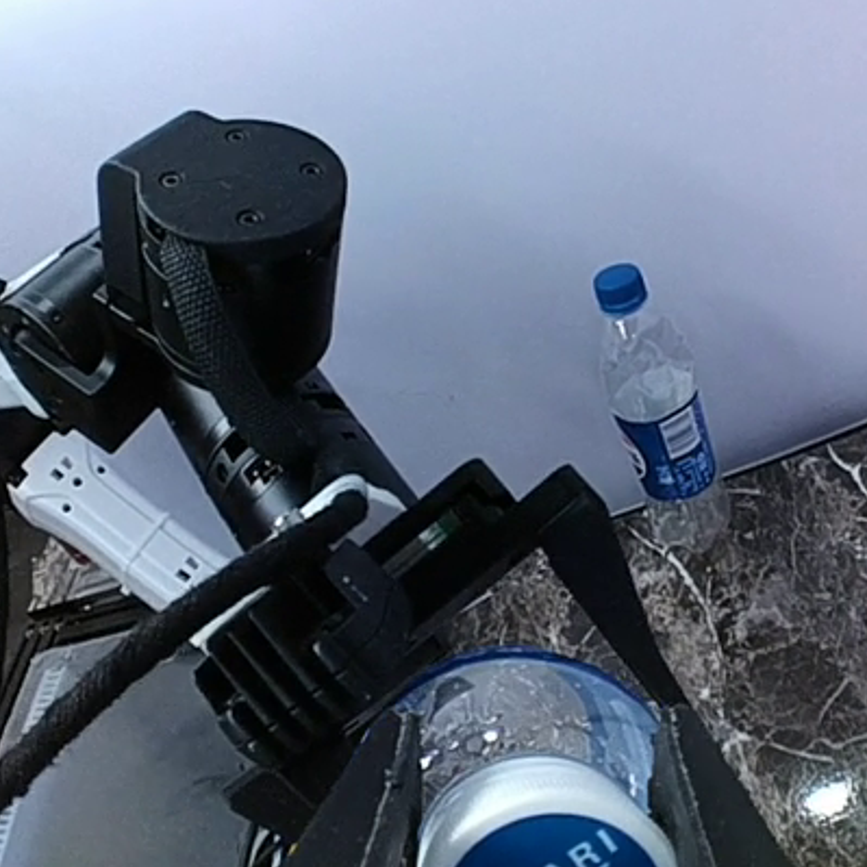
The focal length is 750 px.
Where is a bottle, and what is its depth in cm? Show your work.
Pixel: (646, 361)
Endpoints: (615, 418), (699, 397)
Span in pixels = √((699 - 615)² + (418 - 397)²) = 87 px
Real span ≈ 5.7 cm
Distance from the camera = focal length × real span / span in pixels = 750 × 5.7 / 87 = 49.1 cm
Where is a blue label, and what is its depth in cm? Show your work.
Pixel: (674, 461)
Endpoints: (633, 462), (709, 442)
Span in pixels = √((709 - 633)² + (462 - 442)²) = 79 px
Real span ≈ 5.4 cm
Distance from the camera = focal length × real span / span in pixels = 750 × 5.4 / 79 = 51.3 cm
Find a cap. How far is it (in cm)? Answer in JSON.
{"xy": [535, 818], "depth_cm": 7.5}
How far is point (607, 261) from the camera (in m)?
0.540
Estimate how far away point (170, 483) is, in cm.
57.8
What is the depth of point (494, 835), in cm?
7.5
